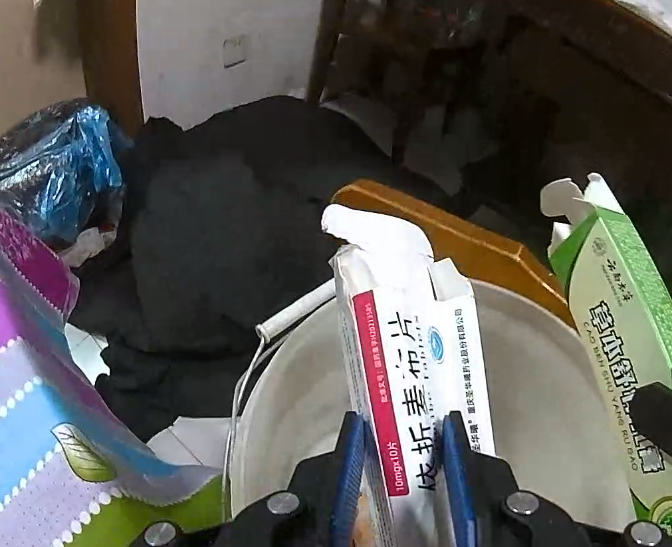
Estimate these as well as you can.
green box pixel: (634, 356)
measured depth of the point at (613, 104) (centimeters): 50.0
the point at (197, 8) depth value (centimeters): 85.1
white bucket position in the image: (541, 356)
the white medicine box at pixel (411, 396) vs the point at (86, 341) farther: point at (86, 341)
